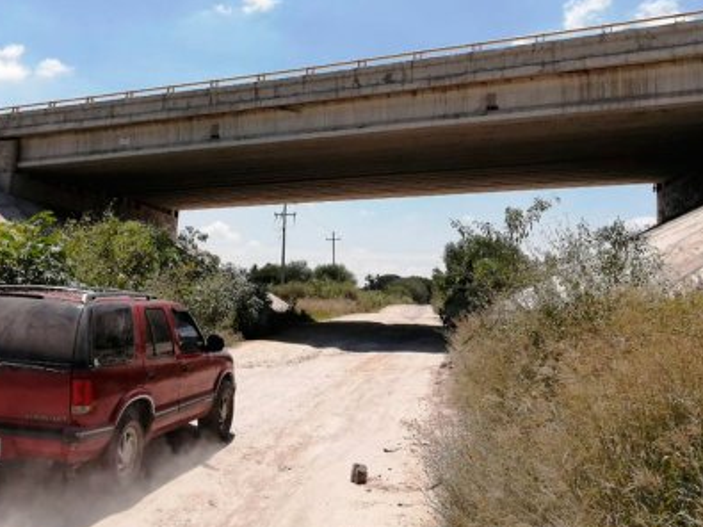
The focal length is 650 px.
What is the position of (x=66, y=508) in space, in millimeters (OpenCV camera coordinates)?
(-2357, 2031, 5221)

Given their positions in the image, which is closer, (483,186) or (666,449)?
(666,449)

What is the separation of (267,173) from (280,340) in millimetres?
9509

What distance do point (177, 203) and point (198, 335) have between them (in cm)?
3268

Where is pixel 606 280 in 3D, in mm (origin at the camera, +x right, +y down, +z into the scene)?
(3513, 234, 9562)

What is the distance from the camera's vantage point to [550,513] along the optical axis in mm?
4013

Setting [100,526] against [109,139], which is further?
[109,139]

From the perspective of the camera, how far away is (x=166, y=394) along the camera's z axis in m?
6.45

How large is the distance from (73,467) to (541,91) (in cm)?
1855

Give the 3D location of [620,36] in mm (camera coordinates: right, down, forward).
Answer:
(7632, -6506, 19671)

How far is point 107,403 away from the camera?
529 cm

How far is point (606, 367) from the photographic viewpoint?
5.73m

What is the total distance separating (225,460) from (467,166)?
21.8 metres

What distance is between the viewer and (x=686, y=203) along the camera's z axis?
27755 millimetres

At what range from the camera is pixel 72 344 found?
511 centimetres

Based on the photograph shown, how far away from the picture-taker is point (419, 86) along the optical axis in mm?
21610

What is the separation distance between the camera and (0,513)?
4913 millimetres

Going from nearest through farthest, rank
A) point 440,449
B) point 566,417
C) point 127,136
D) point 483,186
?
point 566,417 < point 440,449 < point 127,136 < point 483,186

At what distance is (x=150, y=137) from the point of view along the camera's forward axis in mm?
25654

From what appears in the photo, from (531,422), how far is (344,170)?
2313 centimetres

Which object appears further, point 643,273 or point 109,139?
point 109,139

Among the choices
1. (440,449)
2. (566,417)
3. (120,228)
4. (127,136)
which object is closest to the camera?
(566,417)

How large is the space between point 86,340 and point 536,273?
7093 millimetres
